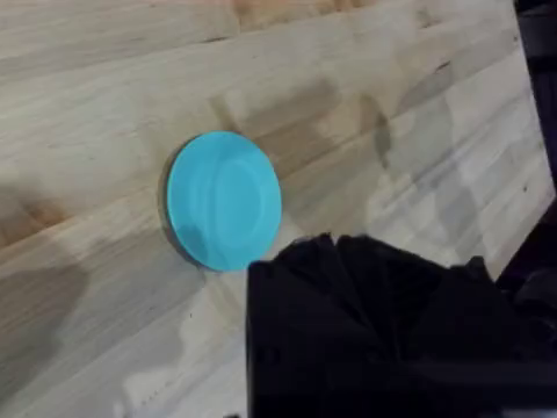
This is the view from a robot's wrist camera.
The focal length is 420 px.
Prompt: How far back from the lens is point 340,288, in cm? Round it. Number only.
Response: 16

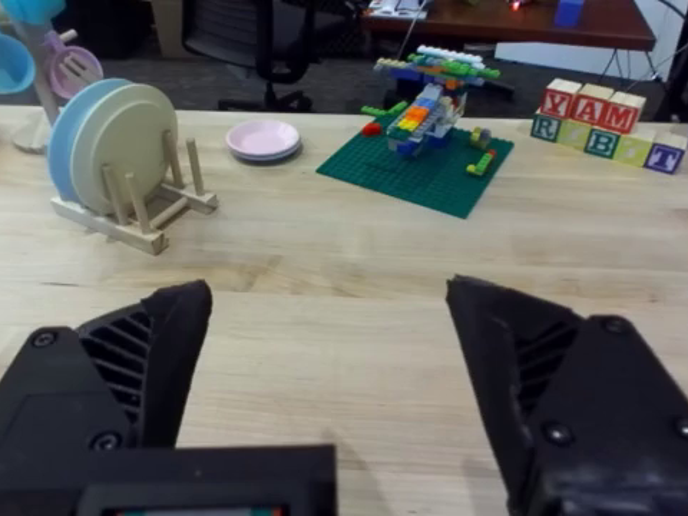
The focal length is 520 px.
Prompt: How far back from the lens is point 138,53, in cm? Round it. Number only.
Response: 308

